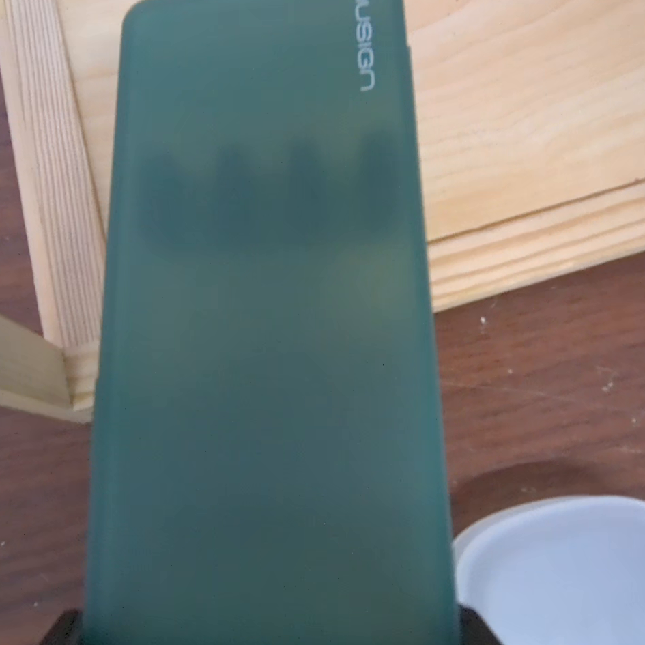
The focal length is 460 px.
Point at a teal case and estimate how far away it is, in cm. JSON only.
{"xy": [244, 144], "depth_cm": 10.3}
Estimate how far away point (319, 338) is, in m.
0.090
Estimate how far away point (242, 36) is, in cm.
11.0
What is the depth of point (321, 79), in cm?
10.5
